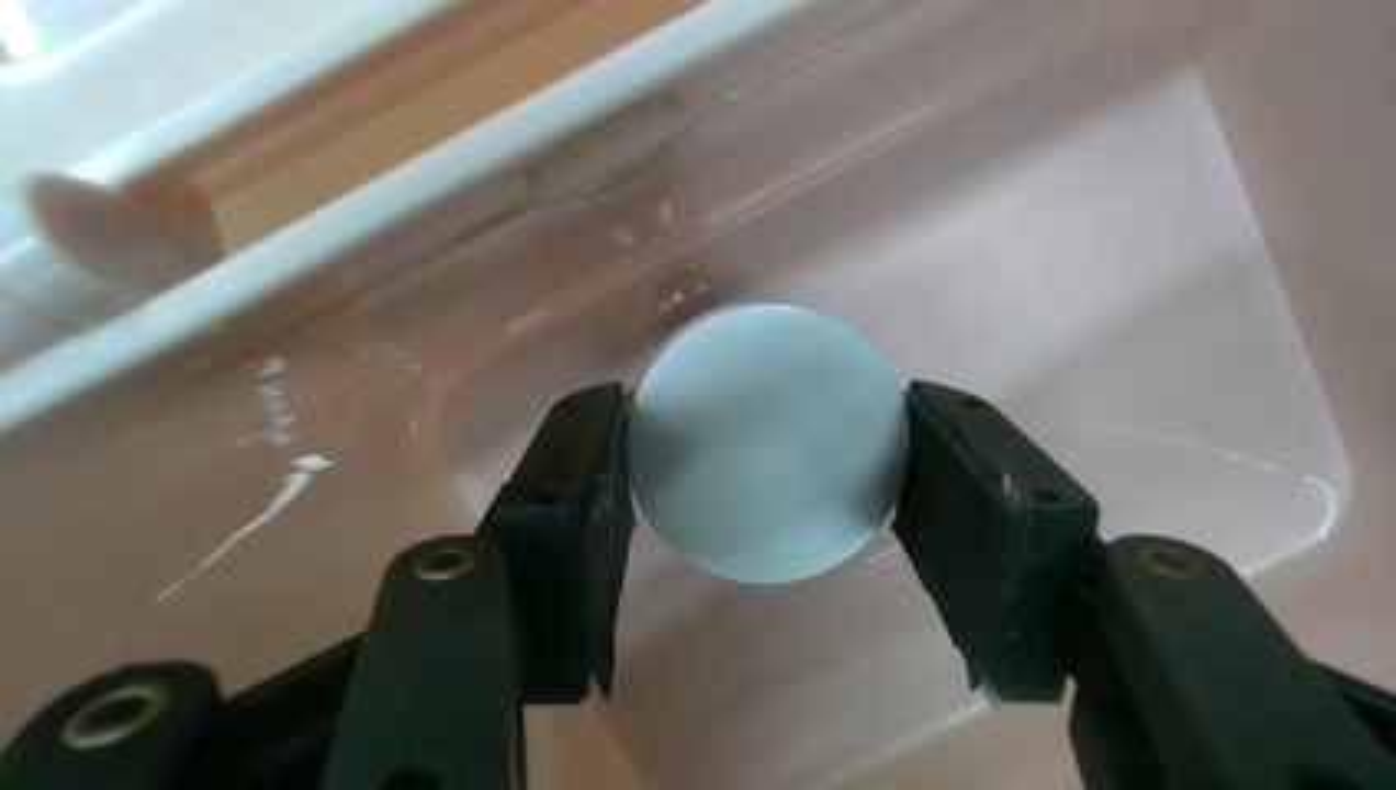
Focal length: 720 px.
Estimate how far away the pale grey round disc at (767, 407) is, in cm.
10.0
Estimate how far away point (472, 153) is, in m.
0.05
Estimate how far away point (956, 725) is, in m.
0.19
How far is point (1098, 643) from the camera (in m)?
0.07
